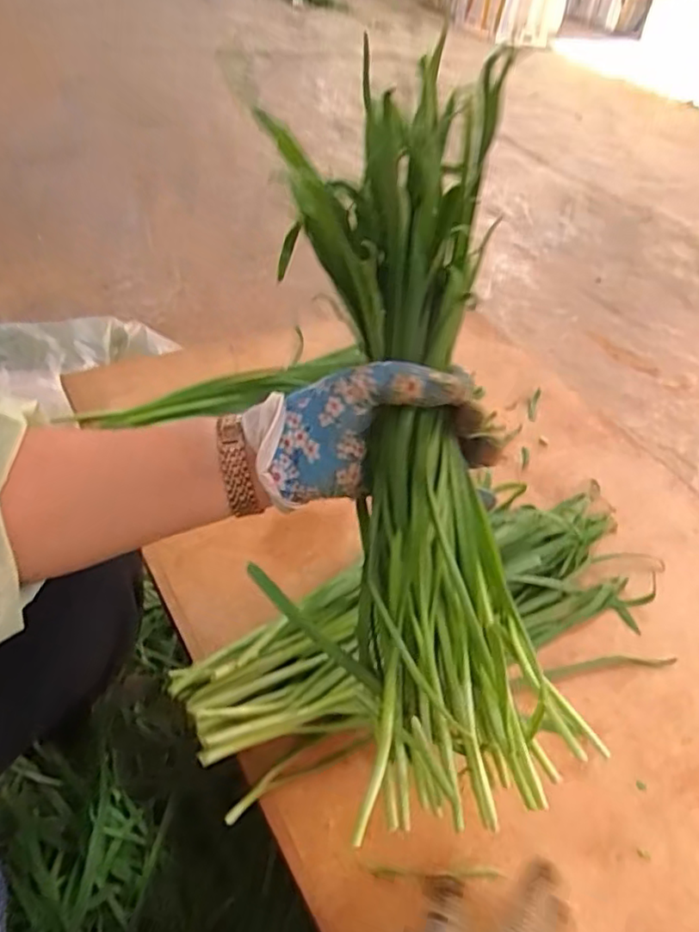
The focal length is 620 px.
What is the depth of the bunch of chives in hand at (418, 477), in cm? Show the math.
Endpoints: (363, 39), (463, 827)
True size ≈ 42.9 cm
Size in the image = √((463 - 363)² + (827 - 39)²) = 794 px
Depth = focal length · true size / size in the image = 620 · 42.9 / 794 = 33.5 cm
